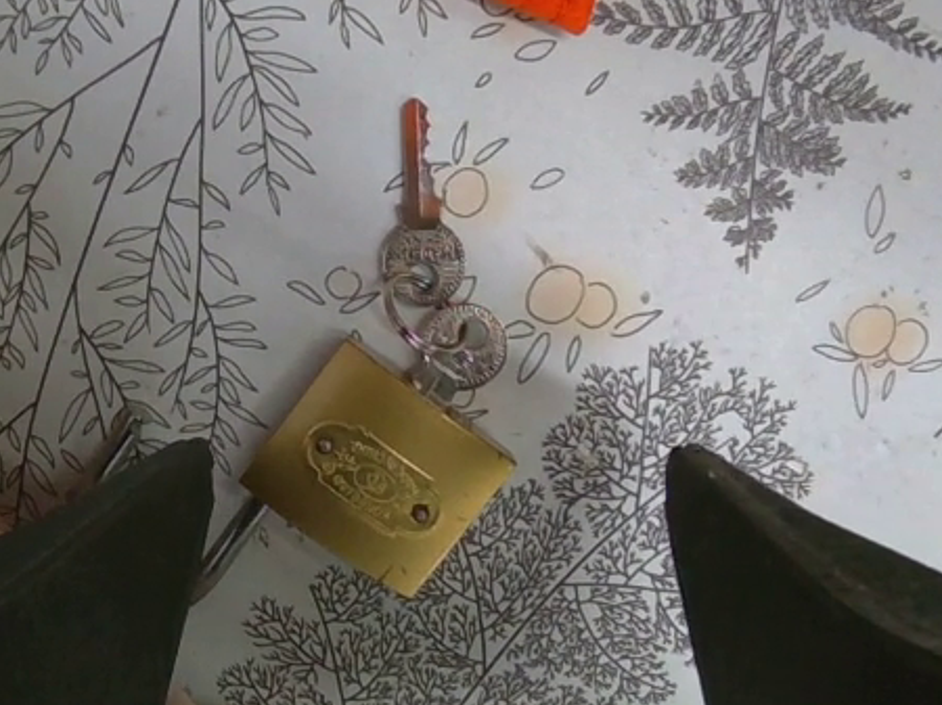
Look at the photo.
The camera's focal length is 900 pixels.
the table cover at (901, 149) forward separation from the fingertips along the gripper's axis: 5 centimeters.
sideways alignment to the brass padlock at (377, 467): 1 centimeter to the left.
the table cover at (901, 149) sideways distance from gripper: 8 centimeters to the right.
